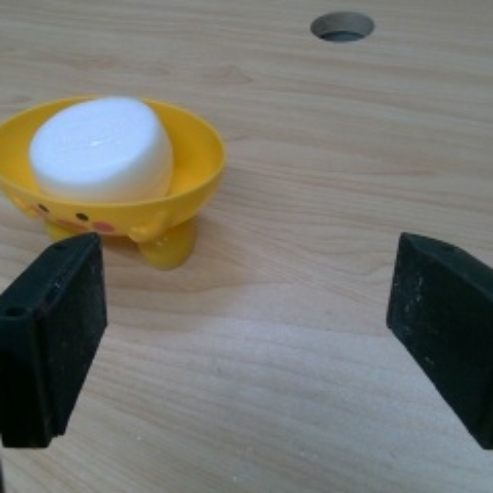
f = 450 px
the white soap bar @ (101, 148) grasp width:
6cm.
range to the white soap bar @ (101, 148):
20cm.
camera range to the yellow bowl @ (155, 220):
19cm.
